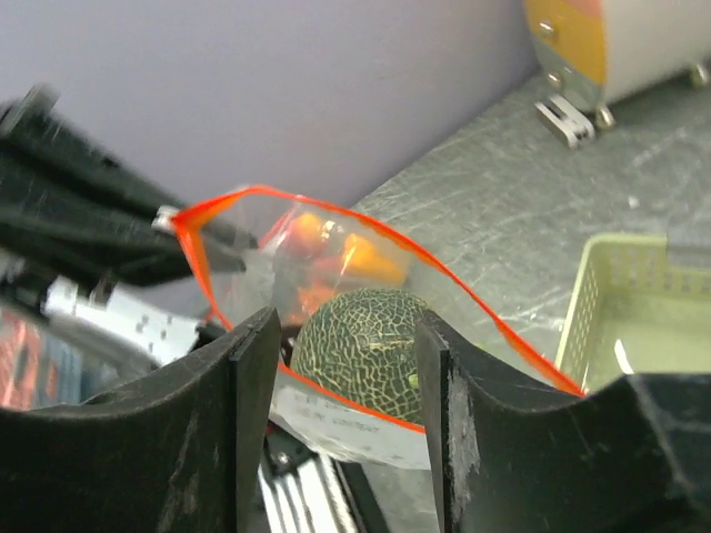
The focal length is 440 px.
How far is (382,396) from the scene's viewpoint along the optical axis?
0.181 metres

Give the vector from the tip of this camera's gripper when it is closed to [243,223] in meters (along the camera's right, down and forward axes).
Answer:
(-0.059, -0.037, 0.075)

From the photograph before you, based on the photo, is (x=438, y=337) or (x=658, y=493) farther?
(x=438, y=337)

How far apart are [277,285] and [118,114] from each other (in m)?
0.488

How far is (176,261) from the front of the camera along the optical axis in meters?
0.237

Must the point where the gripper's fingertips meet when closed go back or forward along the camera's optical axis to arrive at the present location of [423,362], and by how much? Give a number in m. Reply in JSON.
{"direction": "back", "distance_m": 0.032}

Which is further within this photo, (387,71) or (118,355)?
(118,355)

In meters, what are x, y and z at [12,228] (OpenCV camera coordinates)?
(-0.164, -0.016, 0.201)

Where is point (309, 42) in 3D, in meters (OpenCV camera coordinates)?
(-0.077, -0.311, 0.611)

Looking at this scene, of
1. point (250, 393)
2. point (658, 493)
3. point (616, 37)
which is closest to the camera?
point (658, 493)

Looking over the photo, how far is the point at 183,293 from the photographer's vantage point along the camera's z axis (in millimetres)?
765

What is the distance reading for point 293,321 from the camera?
0.211 m

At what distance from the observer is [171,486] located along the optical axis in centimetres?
6.5

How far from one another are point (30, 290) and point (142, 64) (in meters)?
0.304

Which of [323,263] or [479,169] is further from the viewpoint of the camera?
[479,169]

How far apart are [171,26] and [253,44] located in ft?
0.337

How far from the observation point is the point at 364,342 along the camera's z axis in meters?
0.191

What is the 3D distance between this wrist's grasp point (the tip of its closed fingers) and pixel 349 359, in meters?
0.047

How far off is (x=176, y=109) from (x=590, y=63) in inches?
21.20

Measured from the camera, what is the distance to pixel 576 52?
0.549m

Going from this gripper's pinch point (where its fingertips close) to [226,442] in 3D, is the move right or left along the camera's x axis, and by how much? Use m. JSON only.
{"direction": "left", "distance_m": 0.024}

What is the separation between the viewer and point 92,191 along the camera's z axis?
0.219 metres

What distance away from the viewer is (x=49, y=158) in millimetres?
205

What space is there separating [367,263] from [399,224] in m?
0.460

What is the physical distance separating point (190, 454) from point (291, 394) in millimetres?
121

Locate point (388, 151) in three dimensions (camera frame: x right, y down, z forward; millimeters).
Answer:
(42, -194, 758)

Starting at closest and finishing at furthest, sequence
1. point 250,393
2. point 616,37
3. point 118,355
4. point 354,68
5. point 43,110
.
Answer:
point 250,393 → point 43,110 → point 616,37 → point 354,68 → point 118,355
